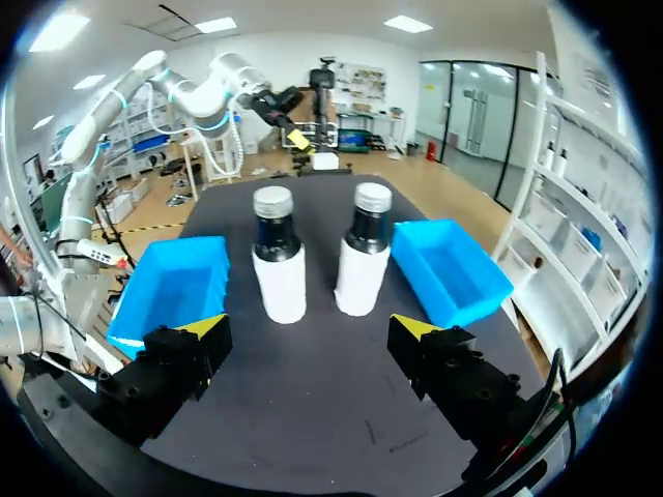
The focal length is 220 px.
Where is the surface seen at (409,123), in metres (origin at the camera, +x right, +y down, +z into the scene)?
(2.041, -2.704, 4.152)

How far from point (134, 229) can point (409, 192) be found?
10.818 feet

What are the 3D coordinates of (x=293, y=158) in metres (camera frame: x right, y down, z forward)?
(-0.365, -1.172, 2.903)

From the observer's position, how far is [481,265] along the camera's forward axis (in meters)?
0.358

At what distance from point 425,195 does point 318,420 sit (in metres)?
2.813

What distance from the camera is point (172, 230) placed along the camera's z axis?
1751 mm

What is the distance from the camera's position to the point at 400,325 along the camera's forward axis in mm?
92

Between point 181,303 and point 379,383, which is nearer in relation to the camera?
point 379,383

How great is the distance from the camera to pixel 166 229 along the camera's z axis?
1.765m

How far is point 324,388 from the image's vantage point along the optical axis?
239 mm

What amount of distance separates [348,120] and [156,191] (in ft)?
11.821

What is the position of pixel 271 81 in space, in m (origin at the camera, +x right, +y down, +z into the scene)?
(-0.899, -3.039, 3.233)

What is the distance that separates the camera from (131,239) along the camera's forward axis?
5.304 feet

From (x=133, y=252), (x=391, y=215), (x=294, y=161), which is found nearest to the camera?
(x=391, y=215)

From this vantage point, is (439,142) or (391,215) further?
(439,142)

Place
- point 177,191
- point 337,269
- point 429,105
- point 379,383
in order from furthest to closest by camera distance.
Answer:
point 429,105
point 177,191
point 337,269
point 379,383

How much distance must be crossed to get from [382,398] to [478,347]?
19.1 cm

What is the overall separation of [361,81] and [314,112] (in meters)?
2.262

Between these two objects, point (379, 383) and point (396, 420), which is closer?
point (396, 420)

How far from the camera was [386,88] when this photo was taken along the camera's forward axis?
362.4 cm

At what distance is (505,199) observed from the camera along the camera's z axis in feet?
8.038

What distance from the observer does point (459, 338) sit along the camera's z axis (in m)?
0.064

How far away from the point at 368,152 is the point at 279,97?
3846mm
